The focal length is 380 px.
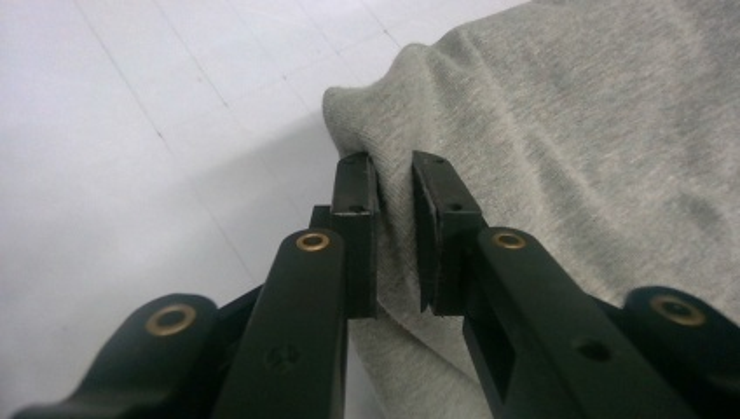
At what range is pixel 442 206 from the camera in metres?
0.086

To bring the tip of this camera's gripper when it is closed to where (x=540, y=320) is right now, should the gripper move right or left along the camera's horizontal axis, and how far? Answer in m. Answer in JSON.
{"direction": "right", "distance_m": 0.021}

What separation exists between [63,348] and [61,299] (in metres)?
0.017

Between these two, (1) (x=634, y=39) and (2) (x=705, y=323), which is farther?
(1) (x=634, y=39)

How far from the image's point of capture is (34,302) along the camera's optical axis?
13.1 centimetres

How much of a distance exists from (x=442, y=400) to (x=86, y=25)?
8.38 inches

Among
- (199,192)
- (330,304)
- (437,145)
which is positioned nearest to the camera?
(330,304)

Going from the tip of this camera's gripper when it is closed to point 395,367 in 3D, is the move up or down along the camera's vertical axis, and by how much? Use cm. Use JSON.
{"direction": "down", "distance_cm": 4.9}

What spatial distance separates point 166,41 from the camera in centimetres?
17.4

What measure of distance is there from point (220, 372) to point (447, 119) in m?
0.106

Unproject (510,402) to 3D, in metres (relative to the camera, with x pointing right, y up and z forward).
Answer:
(0.024, -0.033, 0.065)

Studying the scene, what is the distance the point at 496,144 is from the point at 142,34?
16.5 centimetres

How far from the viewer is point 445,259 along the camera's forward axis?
3.36 inches

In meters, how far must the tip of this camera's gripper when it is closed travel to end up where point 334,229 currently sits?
0.027

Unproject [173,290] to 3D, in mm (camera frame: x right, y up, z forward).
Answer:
(-73, -30, 141)

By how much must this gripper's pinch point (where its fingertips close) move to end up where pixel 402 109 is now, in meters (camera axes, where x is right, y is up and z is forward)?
(0.005, 0.025, 0.005)

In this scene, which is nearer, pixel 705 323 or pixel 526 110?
pixel 705 323

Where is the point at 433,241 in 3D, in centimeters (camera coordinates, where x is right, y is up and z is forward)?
(1.5, -0.7, 8.8)

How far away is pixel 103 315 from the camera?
0.440 feet

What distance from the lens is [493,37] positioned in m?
0.146

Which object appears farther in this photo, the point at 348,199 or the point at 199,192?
the point at 199,192

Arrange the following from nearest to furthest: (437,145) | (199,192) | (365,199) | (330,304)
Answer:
(330,304)
(365,199)
(437,145)
(199,192)

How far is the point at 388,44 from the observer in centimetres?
19.4

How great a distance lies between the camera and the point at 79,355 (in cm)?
12.9

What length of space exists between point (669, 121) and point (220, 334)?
19.5 centimetres

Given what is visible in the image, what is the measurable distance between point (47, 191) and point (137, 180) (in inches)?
1.23

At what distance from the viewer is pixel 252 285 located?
14.6 centimetres
